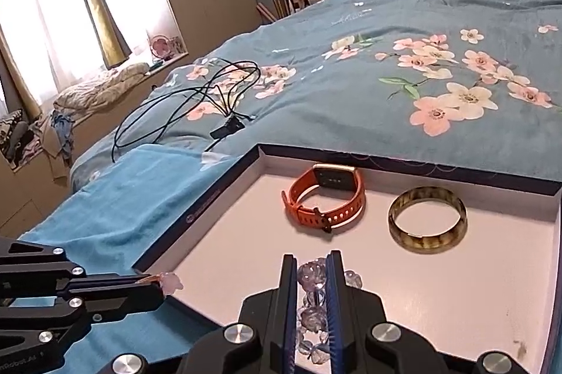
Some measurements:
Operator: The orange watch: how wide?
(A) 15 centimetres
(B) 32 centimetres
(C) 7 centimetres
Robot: (C)
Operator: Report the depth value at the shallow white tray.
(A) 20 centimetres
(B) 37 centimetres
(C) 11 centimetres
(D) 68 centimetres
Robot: (A)
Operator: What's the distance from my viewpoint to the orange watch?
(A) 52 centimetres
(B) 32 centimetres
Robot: (B)
